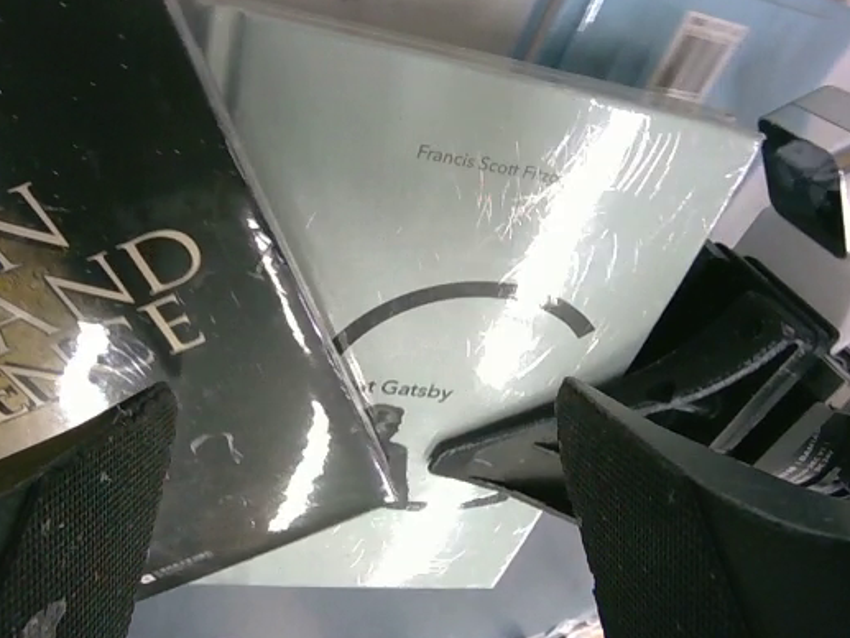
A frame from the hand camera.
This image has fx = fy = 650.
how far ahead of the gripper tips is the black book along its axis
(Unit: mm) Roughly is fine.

10 millimetres

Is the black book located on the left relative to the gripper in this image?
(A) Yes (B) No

(A)

